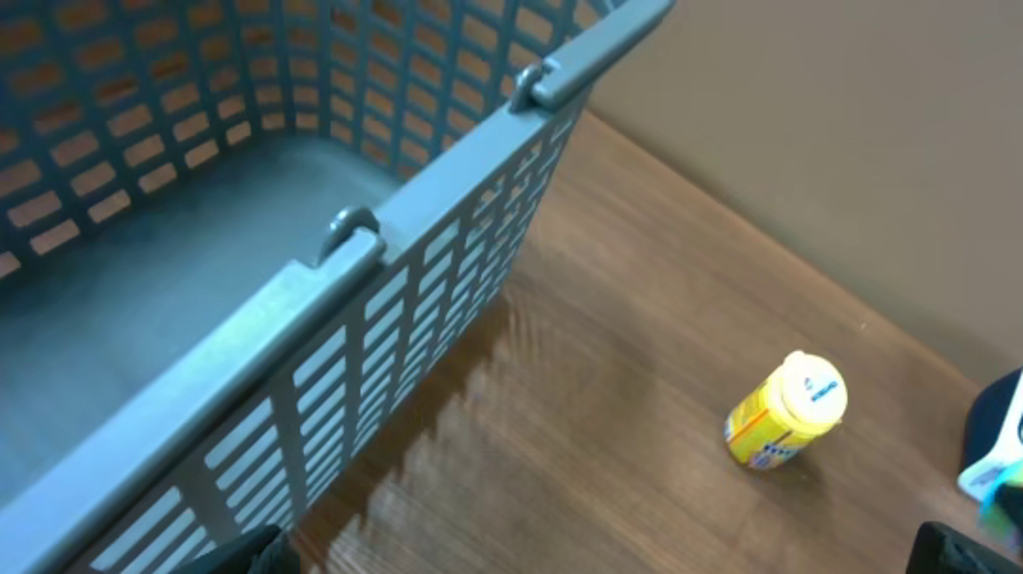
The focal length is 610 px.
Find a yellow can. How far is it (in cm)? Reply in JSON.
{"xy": [793, 408], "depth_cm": 42.4}
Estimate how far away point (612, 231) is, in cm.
59.9
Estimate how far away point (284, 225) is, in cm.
45.8
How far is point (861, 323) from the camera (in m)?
0.632
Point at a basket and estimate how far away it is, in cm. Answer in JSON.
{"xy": [276, 157], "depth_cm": 48.3}
